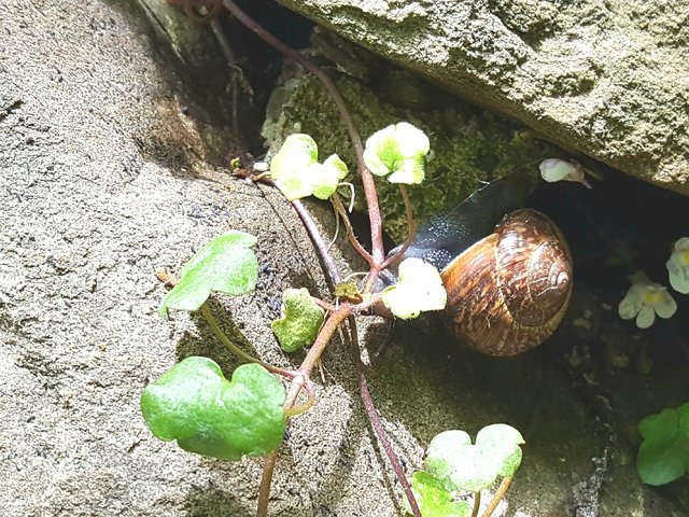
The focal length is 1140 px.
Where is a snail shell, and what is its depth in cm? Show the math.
Position in the image: (510, 285)
Edge pixels: (473, 347), (549, 219)
Size in the image = sqrt((549 - 473)^2 + (347 - 219)^2) = 149 px
True size ≈ 2.4 cm
Depth = focal length * true size / size in the image = 1140 * 2.4 / 149 = 18.4 cm
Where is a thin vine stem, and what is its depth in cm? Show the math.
Position in the image: (238, 349)
Edge pixels: (201, 313), (292, 378)
Size in the image = sqrt((292 - 201)^2 + (378 - 313)^2) = 112 px
True size ≈ 1.5 cm
Depth = focal length * true size / size in the image = 1140 * 1.5 / 112 = 15.3 cm
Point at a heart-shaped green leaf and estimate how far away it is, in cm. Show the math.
Position in the image: (216, 409)
Edge pixels: (141, 400), (284, 418)
Size in the image = sqrt((284 - 141)^2 + (418 - 400)^2) = 144 px
True size ≈ 1.8 cm
Depth = focal length * true size / size in the image = 1140 * 1.8 / 144 = 14.2 cm
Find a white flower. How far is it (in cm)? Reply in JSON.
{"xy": [646, 302], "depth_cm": 19.6}
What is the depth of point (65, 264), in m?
0.157
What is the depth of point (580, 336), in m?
0.203
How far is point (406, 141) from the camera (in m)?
0.169
